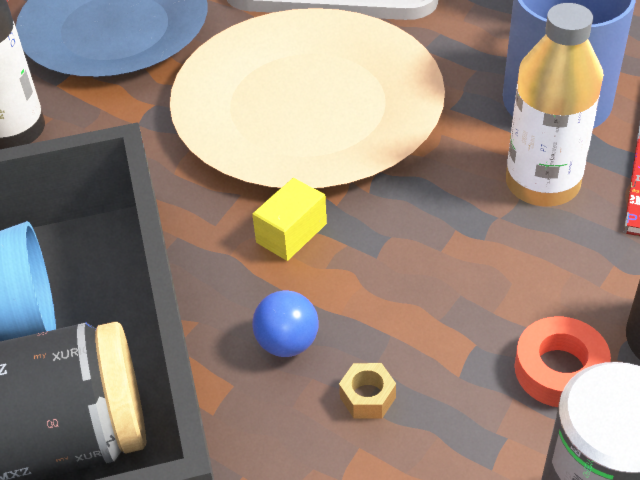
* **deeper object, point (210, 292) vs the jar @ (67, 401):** point (210, 292)
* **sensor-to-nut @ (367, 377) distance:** 693 millimetres
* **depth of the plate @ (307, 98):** 890 millimetres
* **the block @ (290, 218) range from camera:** 757 millimetres
